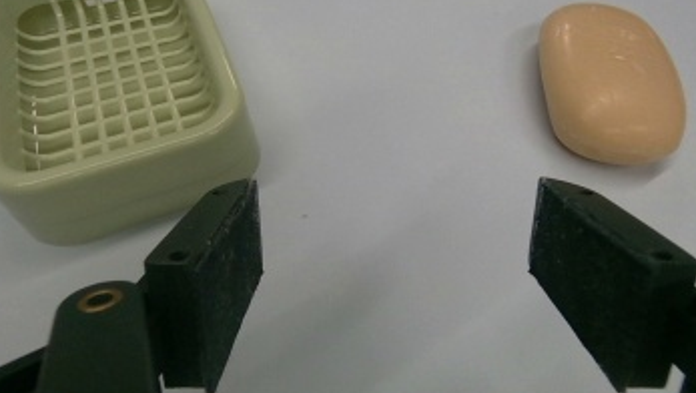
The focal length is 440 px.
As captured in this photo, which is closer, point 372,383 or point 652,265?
point 652,265

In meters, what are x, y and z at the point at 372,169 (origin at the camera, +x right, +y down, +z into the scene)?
(0.010, -0.011, 0.174)

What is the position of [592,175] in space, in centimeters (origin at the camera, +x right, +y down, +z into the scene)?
(10.0, -0.9, 17.6)

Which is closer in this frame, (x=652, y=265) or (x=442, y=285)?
(x=652, y=265)

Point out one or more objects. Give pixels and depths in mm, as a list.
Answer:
- dish [107,83]: 171 mm
- soap [614,83]: 174 mm

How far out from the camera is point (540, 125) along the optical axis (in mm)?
190

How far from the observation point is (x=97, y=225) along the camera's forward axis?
0.488ft

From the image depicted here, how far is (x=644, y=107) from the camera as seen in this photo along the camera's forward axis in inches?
6.64

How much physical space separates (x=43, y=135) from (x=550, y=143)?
0.650 feet

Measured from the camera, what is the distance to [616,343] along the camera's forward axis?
74 mm

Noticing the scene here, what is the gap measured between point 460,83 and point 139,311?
0.577ft

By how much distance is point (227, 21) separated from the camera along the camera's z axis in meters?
0.219

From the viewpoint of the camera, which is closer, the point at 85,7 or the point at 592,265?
the point at 592,265

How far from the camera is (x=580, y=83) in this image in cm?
17.6

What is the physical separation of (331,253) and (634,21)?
0.177m

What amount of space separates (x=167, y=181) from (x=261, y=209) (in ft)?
0.112

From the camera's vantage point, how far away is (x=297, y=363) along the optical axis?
0.440 feet

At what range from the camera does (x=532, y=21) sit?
23.0 cm
